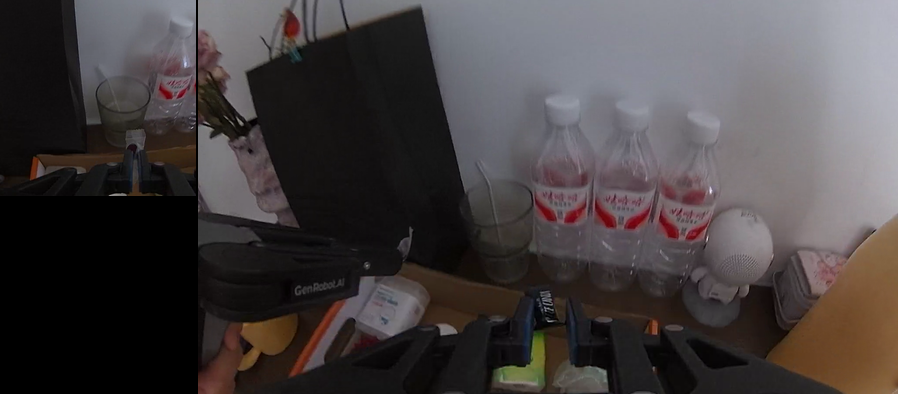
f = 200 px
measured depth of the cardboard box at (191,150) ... 28.3 cm
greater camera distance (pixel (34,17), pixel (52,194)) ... pixel (34,17)
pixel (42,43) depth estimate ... 16.8 cm
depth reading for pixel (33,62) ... 18.2 cm
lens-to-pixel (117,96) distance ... 33.6 cm
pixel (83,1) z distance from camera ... 25.1 cm
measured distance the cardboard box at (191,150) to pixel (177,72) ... 12.5 cm
